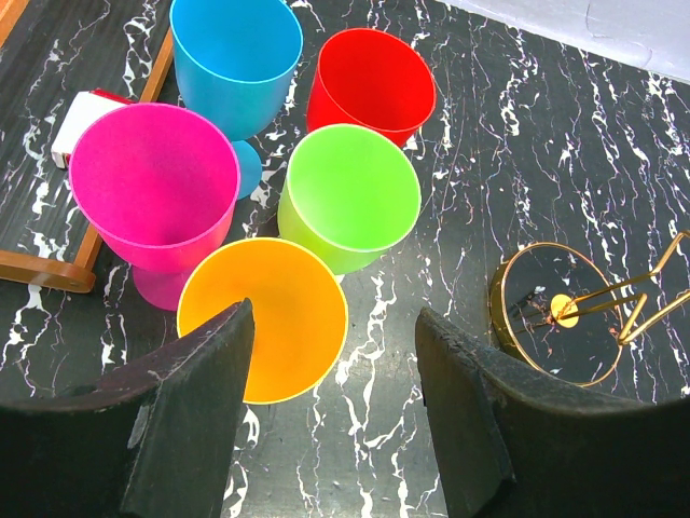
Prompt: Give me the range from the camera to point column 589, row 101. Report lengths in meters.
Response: 0.605 meters

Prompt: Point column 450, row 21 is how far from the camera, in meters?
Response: 0.578 meters

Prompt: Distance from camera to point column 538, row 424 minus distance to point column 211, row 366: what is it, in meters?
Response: -0.047 meters

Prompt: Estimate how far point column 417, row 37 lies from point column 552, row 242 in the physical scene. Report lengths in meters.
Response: 0.313 meters

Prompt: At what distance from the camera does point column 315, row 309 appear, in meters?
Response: 0.247 meters

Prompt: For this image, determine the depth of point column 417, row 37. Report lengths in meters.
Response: 0.548 meters

